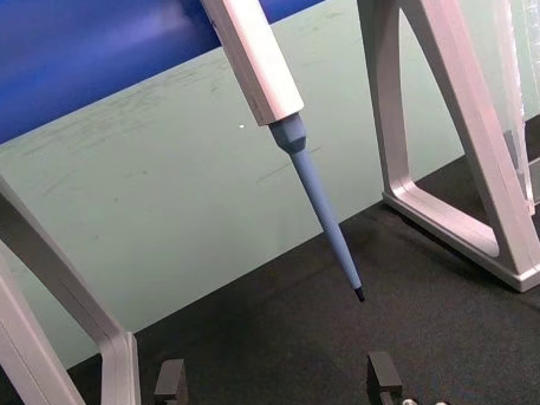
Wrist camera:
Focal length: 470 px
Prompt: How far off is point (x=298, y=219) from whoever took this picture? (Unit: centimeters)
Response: 77.6 cm

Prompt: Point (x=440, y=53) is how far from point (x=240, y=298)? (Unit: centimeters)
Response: 25.0 cm

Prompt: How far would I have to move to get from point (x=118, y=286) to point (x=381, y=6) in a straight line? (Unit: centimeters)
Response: 57.0 cm

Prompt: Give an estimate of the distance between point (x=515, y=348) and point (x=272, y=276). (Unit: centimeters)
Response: 20.0 cm

